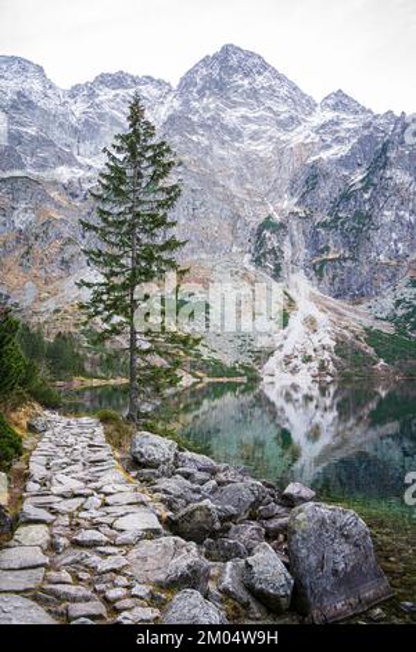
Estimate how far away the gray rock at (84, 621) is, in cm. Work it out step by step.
Opposite edges: (70, 622), (94, 622)
Real size ≈ 33.5 cm
Apparent size = 94 - 70 = 24 px
Focal length ≈ 520 px
Distance from the camera = focal length × real size / apparent size = 520 × 33.5 / 24 = 725.8 cm
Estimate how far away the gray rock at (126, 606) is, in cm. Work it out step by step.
Opposite edges: (113, 608), (136, 601)
Real size ≈ 37.3 cm
Apparent size = √((136 - 113)² + (608 - 601)²) = 24 px
Distance from the camera = focal length × real size / apparent size = 520 × 37.3 / 24 = 808.2 cm
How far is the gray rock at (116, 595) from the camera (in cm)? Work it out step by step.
Opposite edges: (104, 598), (127, 591)
Real size ≈ 37.8 cm
Apparent size = √((127 - 104)² + (598 - 591)²) = 24 px
Distance from the camera = focal length × real size / apparent size = 520 × 37.8 / 24 = 819.0 cm
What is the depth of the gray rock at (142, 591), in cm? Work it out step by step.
Opposite edges: (131, 589), (151, 594)
Real size ≈ 33.1 cm
Apparent size = √((151 - 131)² + (594 - 589)²) = 21 px
Distance from the camera = focal length × real size / apparent size = 520 × 33.1 / 21 = 819.6 cm
